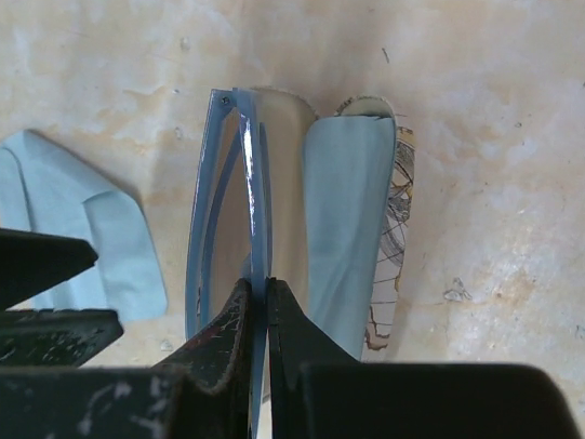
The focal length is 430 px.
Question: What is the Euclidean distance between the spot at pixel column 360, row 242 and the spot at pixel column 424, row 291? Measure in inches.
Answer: 2.0 inches

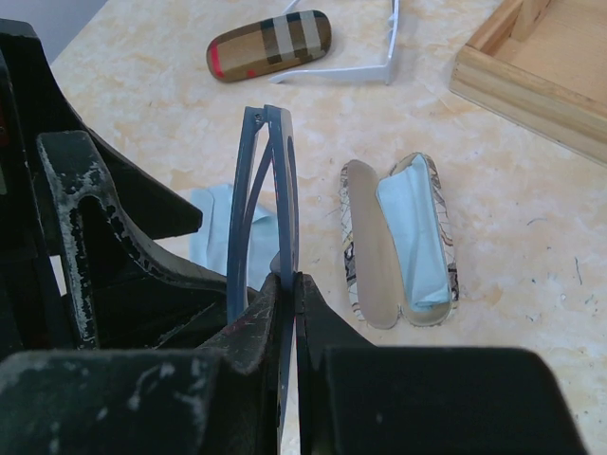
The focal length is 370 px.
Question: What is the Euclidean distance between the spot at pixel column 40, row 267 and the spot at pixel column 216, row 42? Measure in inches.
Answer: 16.8 inches

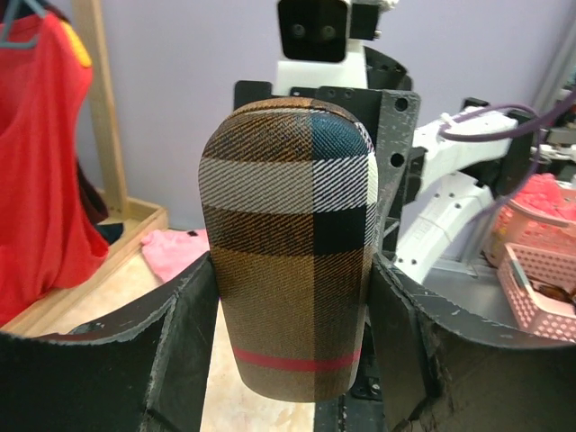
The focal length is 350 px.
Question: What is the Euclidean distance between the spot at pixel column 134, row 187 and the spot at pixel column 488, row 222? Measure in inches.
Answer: 33.1 inches

